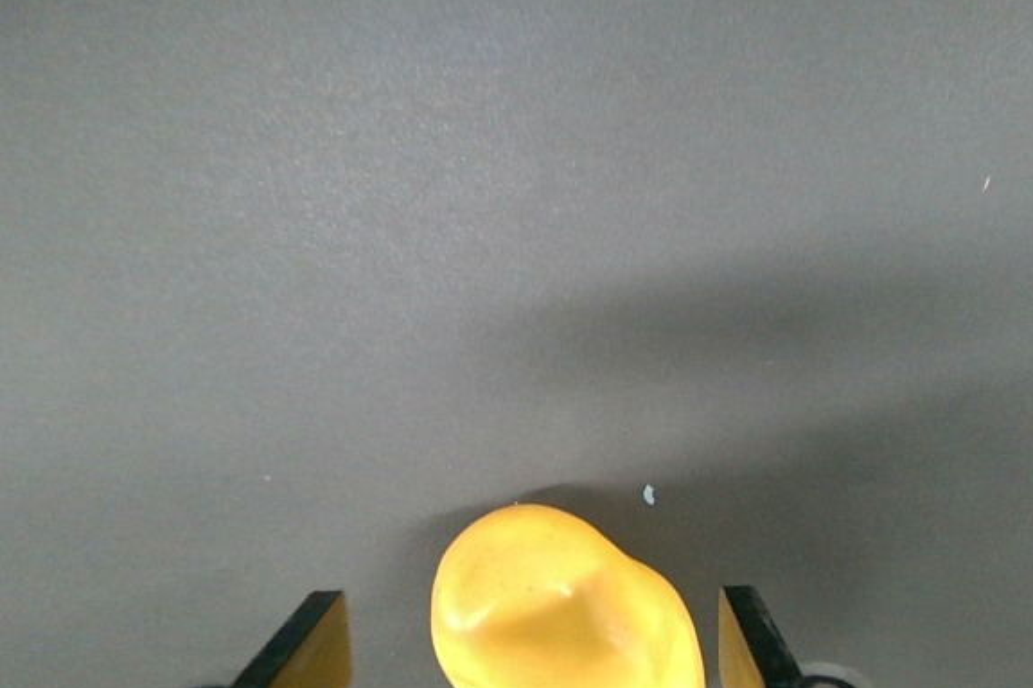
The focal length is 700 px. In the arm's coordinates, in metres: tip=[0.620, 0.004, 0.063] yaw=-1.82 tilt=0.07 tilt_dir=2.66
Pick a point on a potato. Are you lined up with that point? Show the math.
Potato: at (566, 665)
Where the gripper would land: (544, 584)
Error right in the picture ≈ 0.007 m
Error up in the picture ≈ -0.022 m
Picture right, in the arm's axes = (cos(yaw), sin(yaw)) = (cos(-1.82), sin(-1.82)) = (-0.247, -0.969)
Picture up, in the arm's axes = (-sin(yaw), cos(yaw)) = (0.969, -0.247)
Move = error right × picture right + error up × picture up = 0.007 × (-0.247, -0.969) + (-0.022) × (0.969, -0.247) = (-0.023, -0.001) m
Goal = tip + move = (0.620, 0.004) + (-0.023, -0.001) = (0.597, 0.003) m
Length of the move = √((-0.023)² + (-0.001)²) = 0.023 m
Lined up (within 0.02 m)? 0.023 ≥ 0.02, so no
